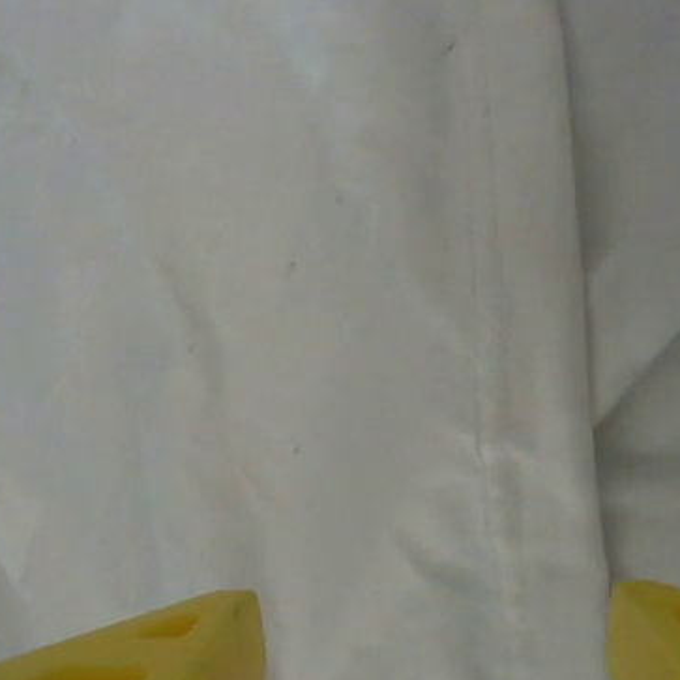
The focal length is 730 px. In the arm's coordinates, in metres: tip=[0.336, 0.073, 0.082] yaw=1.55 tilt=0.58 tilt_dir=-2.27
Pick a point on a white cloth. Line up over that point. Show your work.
White cloth: at (214, 296)
Going straight down, the gripper lands at: (578, 486)
Error right in the image: about -0.093 m
Error up in the image: about 0.040 m
Image right, in the arm's axes = (cos(yaw), sin(yaw)) = (cos(1.55), sin(1.55)) = (0.021, 1.000)
Image up, in the arm's axes = (-sin(yaw), cos(yaw)) = (-1.000, 0.021)
Move = error right * image right + error up * image up = -0.093 * (0.021, 1.000) + 0.040 * (-1.000, 0.021) = (-0.042, -0.092) m
Target = tip + move = (0.336, 0.073) + (-0.042, -0.092) = (0.294, -0.019) m
Length of the move = sqrt((-0.042)^2 + (-0.092)^2) = 0.101 m
Lined up before the move (within 0.02 m)? 0.101 >= 0.02, so no
